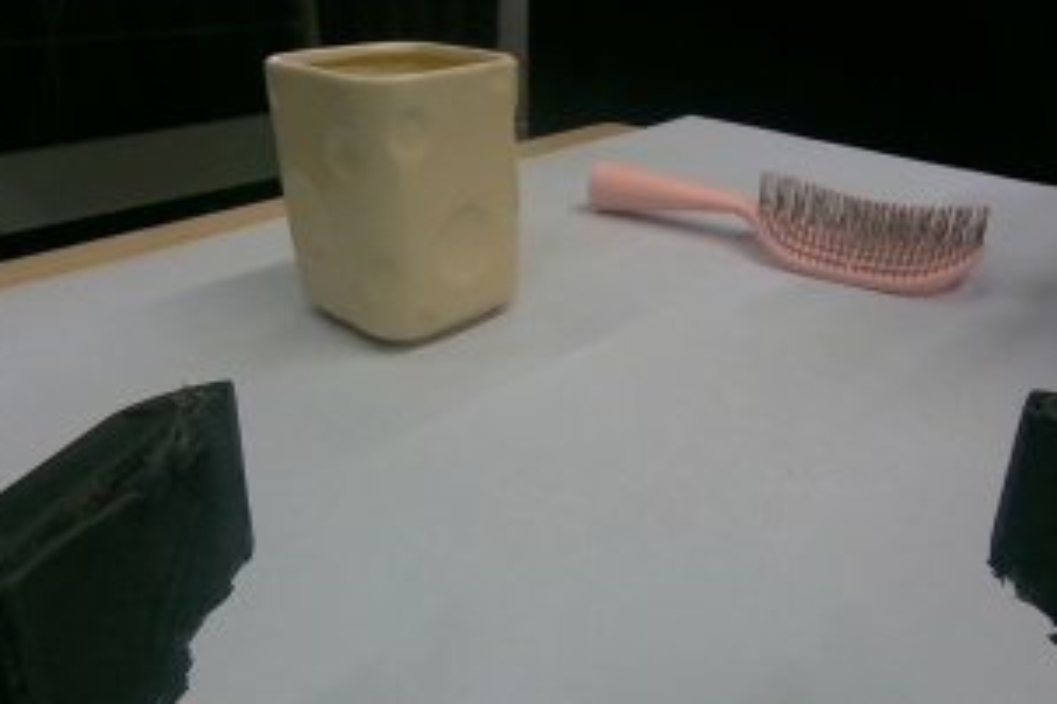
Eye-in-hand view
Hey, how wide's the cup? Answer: Around 9.8 cm.
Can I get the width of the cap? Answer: Not in frame.
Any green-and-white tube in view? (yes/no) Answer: No.
